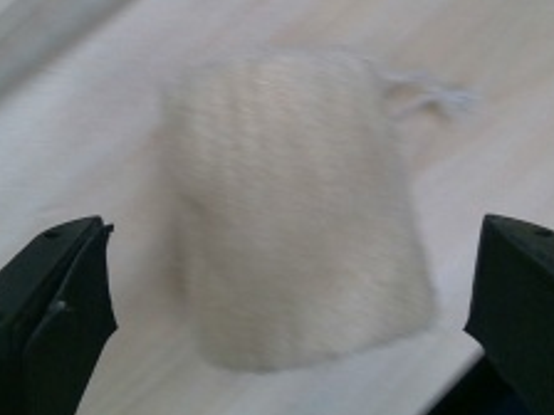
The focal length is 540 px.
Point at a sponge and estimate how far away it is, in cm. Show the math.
Pixel: (290, 208)
Edge pixels: (257, 59), (323, 358)
Apparent size = √((323 − 257)² + (358 − 59)²) = 306 px
Real size ≈ 7.1 cm
Distance = focal length × real size / apparent size = 540 × 7.1 / 306 = 12.5 cm
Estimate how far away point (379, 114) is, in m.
0.132
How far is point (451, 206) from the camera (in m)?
0.199
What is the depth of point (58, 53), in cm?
16.6
